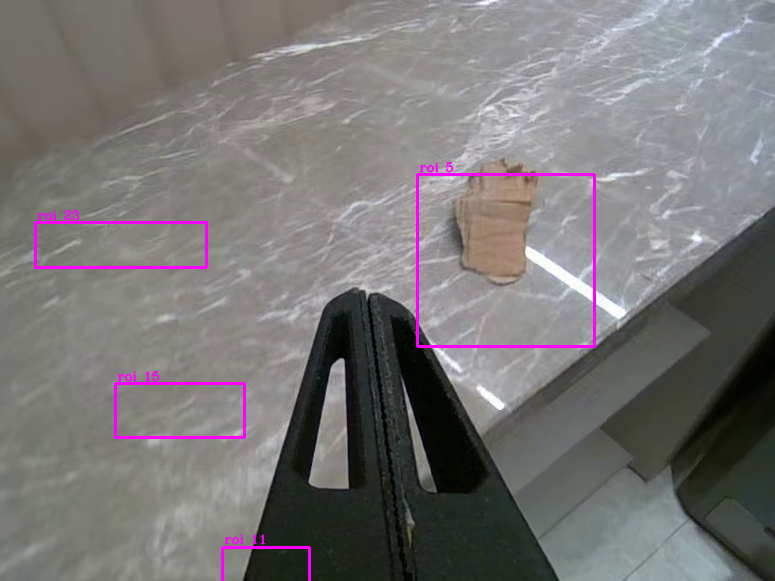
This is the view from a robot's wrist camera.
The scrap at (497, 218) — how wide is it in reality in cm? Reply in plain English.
roughly 5.1 cm
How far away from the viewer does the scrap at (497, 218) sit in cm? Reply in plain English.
Close to 41.5 cm.
